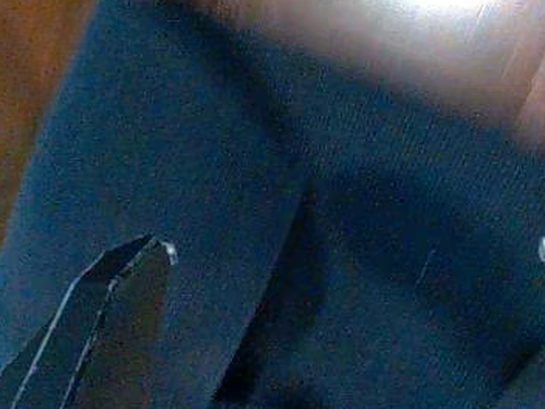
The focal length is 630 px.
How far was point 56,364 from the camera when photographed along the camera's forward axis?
7.4cm

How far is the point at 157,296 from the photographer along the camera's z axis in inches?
4.11

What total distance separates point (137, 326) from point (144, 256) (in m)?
0.011

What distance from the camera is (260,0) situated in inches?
5.52

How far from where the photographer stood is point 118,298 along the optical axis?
0.281 ft

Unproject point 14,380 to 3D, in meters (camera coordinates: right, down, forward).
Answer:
(-0.029, 0.020, 0.074)

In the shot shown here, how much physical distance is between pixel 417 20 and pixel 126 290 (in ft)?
0.273

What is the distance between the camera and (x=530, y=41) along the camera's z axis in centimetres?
12.4

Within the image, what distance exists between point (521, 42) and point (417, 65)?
0.070 ft

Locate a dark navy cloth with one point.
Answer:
(319, 316)

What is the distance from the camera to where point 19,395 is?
0.071 metres

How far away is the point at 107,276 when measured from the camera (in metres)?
0.088

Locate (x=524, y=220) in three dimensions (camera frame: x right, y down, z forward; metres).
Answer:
(0.050, 0.003, 0.124)

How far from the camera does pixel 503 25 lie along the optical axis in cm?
12.5
